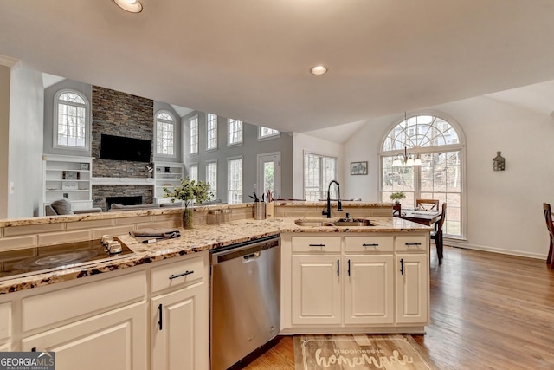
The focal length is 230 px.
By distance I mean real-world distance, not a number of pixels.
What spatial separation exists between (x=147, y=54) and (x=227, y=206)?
1.55 metres

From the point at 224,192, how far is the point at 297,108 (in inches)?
194

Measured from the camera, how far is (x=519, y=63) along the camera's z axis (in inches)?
85.2

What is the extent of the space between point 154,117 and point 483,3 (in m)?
9.95

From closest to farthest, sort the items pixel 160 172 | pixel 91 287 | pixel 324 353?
pixel 91 287
pixel 324 353
pixel 160 172

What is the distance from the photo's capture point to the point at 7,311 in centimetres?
87

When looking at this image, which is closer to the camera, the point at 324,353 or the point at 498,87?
the point at 324,353

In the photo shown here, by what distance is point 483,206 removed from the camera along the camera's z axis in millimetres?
4711

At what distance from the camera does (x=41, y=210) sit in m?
5.68

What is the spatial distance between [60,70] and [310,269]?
3084 millimetres

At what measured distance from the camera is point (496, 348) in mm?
1889

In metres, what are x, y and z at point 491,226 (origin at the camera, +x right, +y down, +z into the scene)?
(4.23, 0.82, 4.61)

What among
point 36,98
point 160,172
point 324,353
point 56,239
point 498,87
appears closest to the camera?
point 56,239

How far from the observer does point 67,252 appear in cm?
128

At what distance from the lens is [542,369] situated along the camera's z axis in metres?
1.67

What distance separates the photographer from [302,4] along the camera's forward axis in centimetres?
149

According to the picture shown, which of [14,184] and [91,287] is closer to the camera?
[91,287]

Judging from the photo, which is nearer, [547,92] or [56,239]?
[56,239]

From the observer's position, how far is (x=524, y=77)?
2428mm

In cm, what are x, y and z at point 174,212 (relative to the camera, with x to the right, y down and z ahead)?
(-88, 24, 201)

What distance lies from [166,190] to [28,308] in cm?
118

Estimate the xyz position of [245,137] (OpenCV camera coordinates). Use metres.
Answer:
(-0.95, -1.44, 7.05)

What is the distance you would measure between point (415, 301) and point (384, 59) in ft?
7.10
